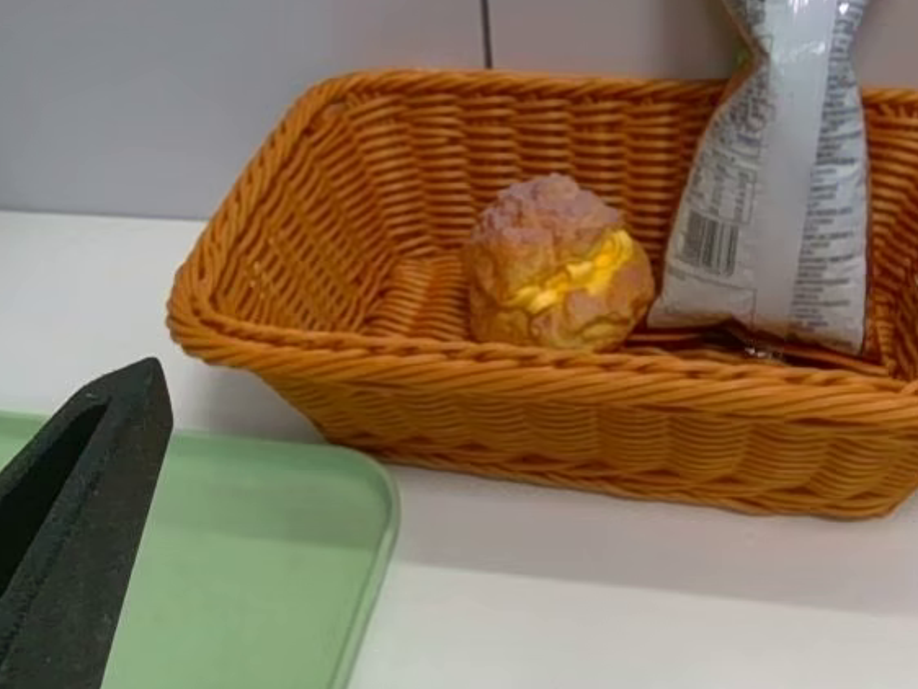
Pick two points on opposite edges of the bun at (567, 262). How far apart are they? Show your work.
Physical size ~ 7.5 cm
Edge pixels: (463, 262), (649, 262)
Apparent size = 649 - 463 = 186 px
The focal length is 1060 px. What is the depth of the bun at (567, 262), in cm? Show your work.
Distance from the camera = focal length * physical size / apparent size = 1060 * 7.5 / 186 = 42.7 cm
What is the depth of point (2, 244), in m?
0.56
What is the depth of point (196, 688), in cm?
35.2
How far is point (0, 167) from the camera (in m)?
0.56
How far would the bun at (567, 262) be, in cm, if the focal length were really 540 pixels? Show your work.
Distance from the camera = focal length * physical size / apparent size = 540 * 7.5 / 186 = 21.8 cm
